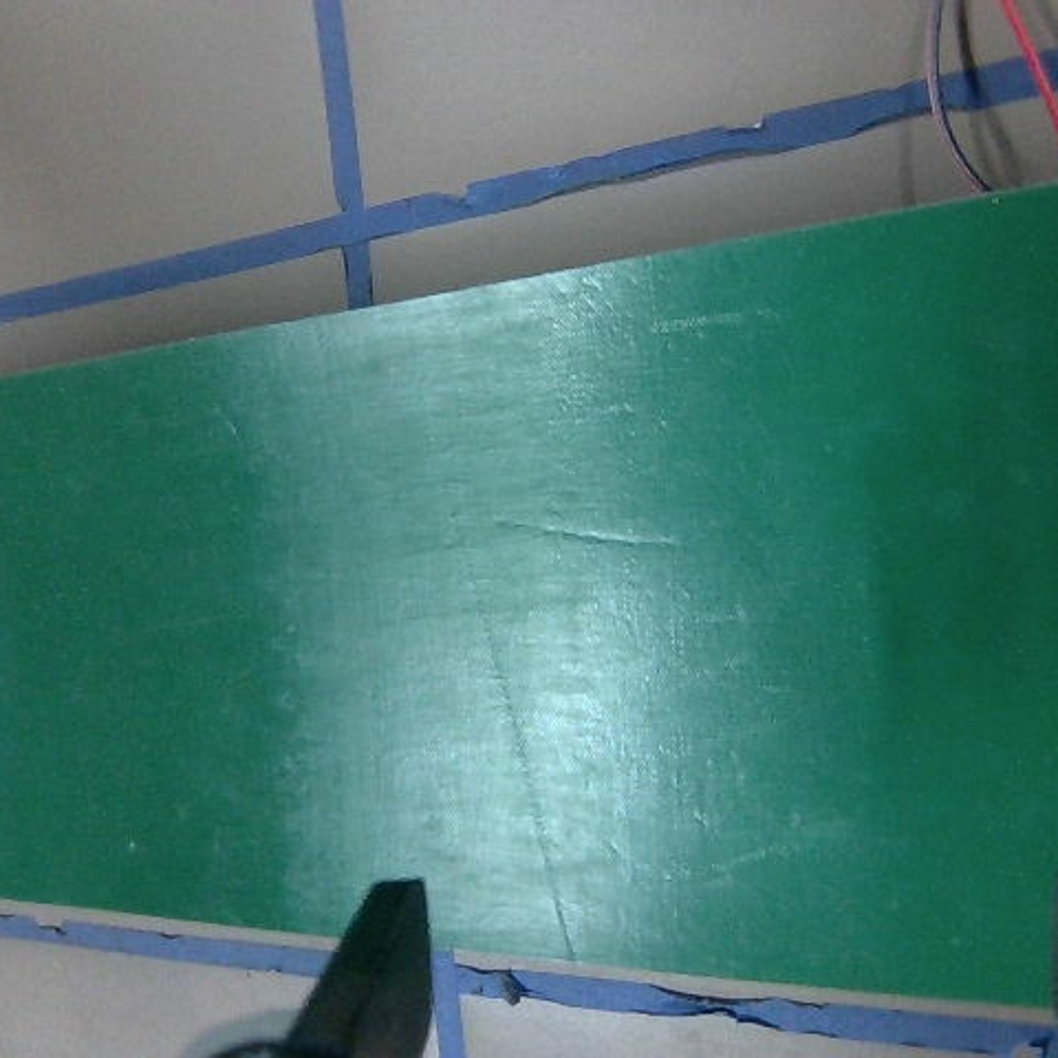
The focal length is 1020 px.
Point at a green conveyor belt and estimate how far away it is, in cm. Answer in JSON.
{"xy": [732, 607], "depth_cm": 20.6}
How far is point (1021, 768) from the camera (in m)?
0.188
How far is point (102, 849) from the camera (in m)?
0.278
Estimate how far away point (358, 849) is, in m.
0.245
